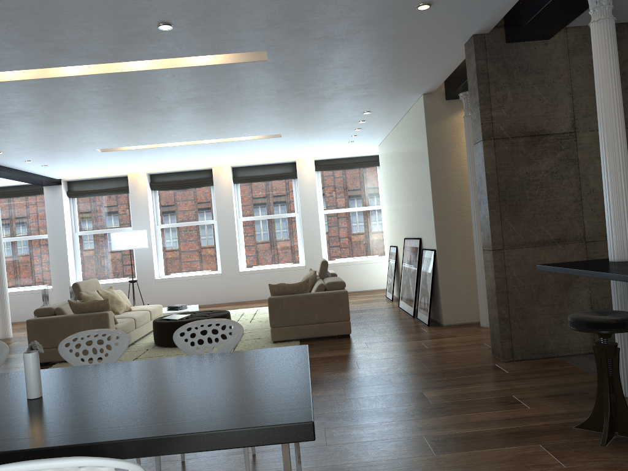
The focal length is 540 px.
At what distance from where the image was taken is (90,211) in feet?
40.0

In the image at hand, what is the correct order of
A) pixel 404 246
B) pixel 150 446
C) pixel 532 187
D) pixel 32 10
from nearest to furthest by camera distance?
pixel 150 446, pixel 32 10, pixel 532 187, pixel 404 246

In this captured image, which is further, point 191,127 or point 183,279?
point 183,279

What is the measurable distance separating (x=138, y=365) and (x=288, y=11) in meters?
2.80

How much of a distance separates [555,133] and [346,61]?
209cm

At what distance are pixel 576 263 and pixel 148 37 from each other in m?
3.69

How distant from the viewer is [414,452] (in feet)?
10.3

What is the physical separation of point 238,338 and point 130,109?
4196 mm

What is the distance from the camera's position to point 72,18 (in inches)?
153

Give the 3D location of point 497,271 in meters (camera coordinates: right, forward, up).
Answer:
(1.67, 4.95, -0.33)

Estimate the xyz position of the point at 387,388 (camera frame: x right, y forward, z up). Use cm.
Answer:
(60, 445, -125)

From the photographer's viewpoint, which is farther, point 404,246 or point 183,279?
point 183,279

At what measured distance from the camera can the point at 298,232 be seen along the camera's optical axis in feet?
40.3

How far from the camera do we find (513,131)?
496 centimetres

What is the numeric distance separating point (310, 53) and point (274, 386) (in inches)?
148

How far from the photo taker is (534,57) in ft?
16.3

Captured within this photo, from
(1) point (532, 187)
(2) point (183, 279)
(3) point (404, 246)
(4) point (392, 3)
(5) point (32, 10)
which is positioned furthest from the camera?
(2) point (183, 279)

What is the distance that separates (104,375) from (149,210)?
9.80 meters

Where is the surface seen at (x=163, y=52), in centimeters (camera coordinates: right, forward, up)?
(-131, 472, 159)

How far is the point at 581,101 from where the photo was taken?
4972mm

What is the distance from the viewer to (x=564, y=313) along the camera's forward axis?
4961mm

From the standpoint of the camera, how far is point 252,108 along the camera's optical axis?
6960 mm

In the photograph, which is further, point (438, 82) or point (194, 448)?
point (438, 82)
